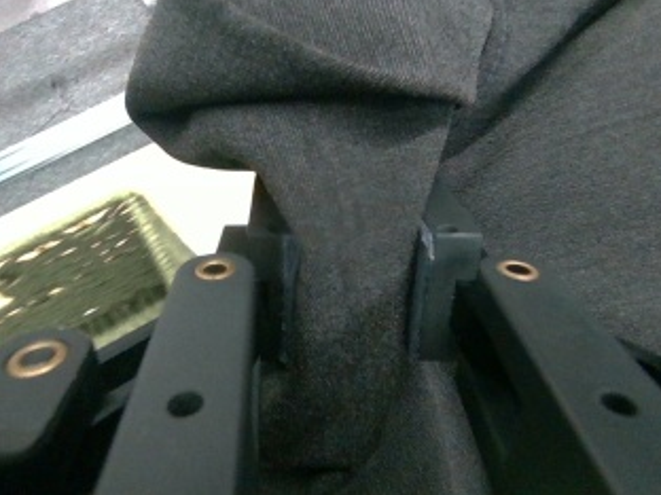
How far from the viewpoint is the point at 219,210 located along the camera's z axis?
352 millimetres

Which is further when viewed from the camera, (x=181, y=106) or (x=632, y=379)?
(x=181, y=106)

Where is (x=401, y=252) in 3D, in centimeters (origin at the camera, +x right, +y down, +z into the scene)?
(1.3, 0.1, 8.8)

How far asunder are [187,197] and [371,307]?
0.302 m

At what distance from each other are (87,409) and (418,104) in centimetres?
7.7

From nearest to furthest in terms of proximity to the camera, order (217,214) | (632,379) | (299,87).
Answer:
1. (632,379)
2. (299,87)
3. (217,214)

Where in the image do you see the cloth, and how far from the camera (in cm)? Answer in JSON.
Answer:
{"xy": [361, 254], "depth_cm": 8.6}

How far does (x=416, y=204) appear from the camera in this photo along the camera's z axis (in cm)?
8.9

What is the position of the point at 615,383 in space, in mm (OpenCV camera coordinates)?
(36, 17, 59)

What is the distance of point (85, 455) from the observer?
62 millimetres

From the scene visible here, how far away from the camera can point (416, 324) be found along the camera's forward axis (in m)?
0.089

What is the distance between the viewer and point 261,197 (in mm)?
95

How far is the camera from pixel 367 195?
0.087 meters

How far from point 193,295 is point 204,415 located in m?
0.025

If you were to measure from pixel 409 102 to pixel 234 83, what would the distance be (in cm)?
3.4

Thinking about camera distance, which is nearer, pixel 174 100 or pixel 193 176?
pixel 174 100

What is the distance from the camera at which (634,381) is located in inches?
2.34

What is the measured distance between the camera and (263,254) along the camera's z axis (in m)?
0.084
